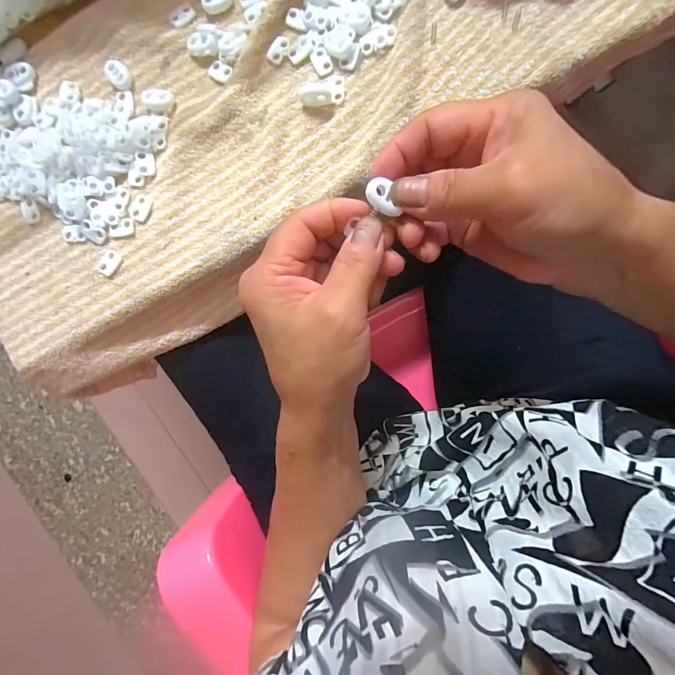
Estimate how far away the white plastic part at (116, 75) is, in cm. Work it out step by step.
Edge pixels: (109, 59), (127, 90)
Actual size ≈ 2.6 cm
Apparent size = √((127 - 109)² + (90 - 59)²) = 36 px
Focal length ≈ 380 px
Distance from the camera = focal length × actual size / apparent size = 380 × 2.6 / 36 = 27.4 cm
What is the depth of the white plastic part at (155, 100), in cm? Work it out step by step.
Edge pixels: (140, 100), (175, 100)
Actual size ≈ 2.5 cm
Apparent size = 175 - 140 = 35 px
Distance from the camera = focal length × actual size / apparent size = 380 × 2.5 / 35 = 27.1 cm
